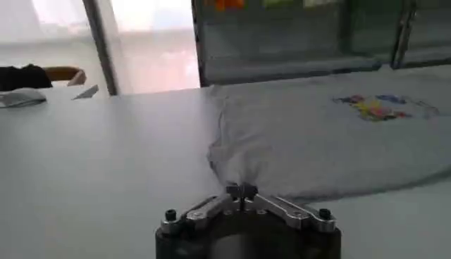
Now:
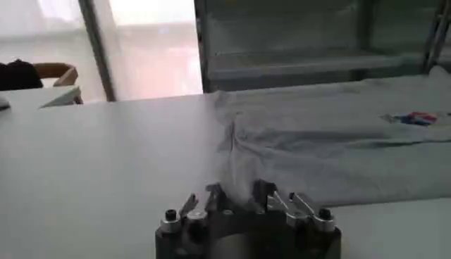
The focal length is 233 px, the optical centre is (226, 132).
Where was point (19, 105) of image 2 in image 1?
[53, 98]
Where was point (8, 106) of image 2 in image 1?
[44, 99]
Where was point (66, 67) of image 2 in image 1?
[75, 71]
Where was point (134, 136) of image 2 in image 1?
[152, 115]
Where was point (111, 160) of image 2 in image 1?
[139, 128]
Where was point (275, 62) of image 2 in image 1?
[264, 63]
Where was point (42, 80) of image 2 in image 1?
[52, 82]
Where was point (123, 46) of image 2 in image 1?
[126, 50]
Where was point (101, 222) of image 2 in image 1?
[142, 156]
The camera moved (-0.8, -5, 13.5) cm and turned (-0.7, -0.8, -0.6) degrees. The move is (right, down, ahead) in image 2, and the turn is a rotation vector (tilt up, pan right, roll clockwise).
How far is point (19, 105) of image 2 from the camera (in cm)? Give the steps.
Same point in image 1: (53, 98)
Lens distortion: small
Without the rotation = (53, 98) rotated by (0.7, 0.8, 0.6) degrees = (58, 94)
Parallax in x = 58 − 19 = 39 px
Pixels from centre = 58 − 226 = -168 px
Depth = (focal length × move right − pixels from centre × move ahead) ÷ parallax = (233 × (-0.8) − (-168) × 13.5) ÷ 39 = (-186.4 − (-2268)) ÷ 39 = 2081.6 ÷ 39 = 53.4 cm
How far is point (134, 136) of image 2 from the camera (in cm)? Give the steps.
Same point in image 1: (152, 115)
Lens distortion: small
Without the rotation = (152, 115) rotated by (0.7, 0.8, 0.6) degrees = (156, 111)
Parallax in y = 111 − 136 = -25 px
Pixels from centre = 111 − 132 = -21 px
Depth = (focal length × move down − pixels from centre × move ahead) ÷ parallax = (233 × (-5) − (-21) × 13.5) ÷ (-25) = (-1165 − (-283.5)) ÷ (-25) = -881.5 ÷ (-25) = 35.3 cm
